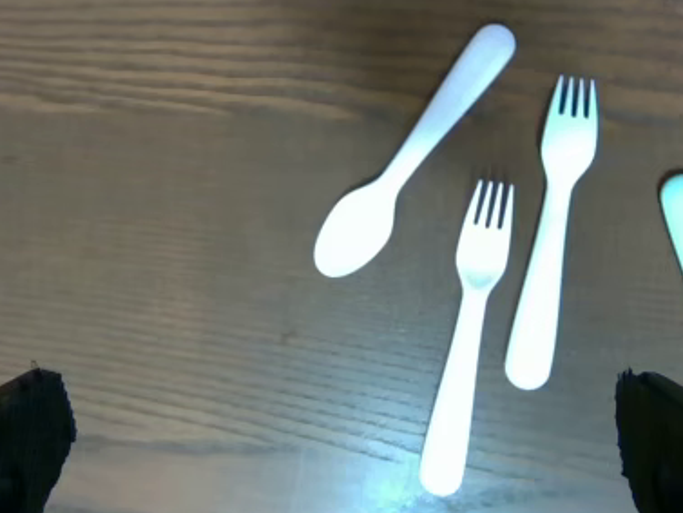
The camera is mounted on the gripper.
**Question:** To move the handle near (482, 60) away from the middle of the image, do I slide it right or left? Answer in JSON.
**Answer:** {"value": "right"}

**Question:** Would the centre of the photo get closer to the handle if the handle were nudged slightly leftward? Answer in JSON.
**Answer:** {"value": "yes"}

